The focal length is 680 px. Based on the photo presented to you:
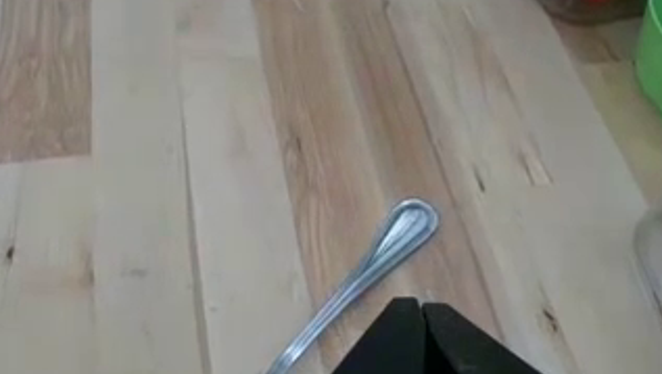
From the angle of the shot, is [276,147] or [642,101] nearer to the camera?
[276,147]

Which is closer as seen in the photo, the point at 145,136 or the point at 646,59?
the point at 145,136

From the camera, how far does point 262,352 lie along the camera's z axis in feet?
0.897

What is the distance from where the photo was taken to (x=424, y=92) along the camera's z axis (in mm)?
366

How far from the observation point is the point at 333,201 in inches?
12.58

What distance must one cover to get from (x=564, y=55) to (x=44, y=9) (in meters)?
0.293

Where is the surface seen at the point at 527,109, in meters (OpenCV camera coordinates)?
(0.106, -0.041, 0.364)

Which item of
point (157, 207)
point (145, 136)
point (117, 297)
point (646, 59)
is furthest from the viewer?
point (646, 59)

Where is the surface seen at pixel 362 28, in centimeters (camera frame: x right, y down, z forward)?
(1.8, -9.0, 39.3)

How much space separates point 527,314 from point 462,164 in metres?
0.085

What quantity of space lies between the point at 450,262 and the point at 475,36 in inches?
6.11

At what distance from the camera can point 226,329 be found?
27.8 centimetres

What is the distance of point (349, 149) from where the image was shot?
339 millimetres

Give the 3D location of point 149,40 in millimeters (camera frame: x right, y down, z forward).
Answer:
(-97, -78, 373)

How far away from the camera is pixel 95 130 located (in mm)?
335

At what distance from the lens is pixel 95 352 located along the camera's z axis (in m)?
0.269

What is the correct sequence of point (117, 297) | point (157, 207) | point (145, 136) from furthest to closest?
point (145, 136) > point (157, 207) > point (117, 297)

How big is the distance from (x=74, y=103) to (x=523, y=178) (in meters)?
0.226

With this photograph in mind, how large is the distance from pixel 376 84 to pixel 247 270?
0.131 meters

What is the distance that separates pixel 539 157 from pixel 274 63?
14.9cm

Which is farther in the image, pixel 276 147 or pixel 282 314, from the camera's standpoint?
pixel 276 147

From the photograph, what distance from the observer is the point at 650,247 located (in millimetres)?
317

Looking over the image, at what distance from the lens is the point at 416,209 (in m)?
0.319
